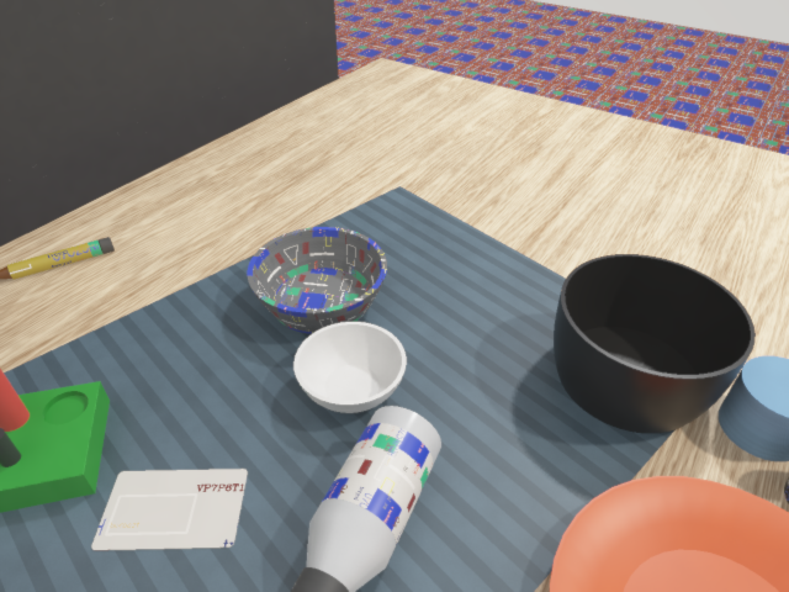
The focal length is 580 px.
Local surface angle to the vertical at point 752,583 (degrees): 90
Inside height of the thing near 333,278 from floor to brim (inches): 1.4
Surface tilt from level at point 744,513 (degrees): 22
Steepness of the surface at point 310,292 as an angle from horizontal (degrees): 0
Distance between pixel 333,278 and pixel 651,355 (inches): 11.1
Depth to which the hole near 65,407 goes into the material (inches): 0.2
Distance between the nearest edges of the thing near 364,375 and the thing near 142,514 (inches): 2.5
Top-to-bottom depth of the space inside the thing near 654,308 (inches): 2.7
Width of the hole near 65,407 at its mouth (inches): 1.2
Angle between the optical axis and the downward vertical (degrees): 49
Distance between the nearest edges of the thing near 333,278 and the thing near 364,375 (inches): 0.4
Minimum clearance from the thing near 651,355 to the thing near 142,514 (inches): 9.2
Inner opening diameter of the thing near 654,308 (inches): 4.9
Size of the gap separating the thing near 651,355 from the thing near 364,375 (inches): 4.4
